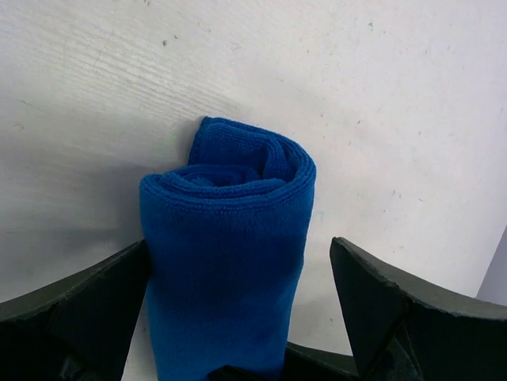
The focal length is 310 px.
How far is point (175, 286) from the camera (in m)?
0.131
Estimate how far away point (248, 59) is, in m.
0.175
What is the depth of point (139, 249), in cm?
13.2
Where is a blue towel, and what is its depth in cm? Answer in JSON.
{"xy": [226, 217], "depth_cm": 11.5}
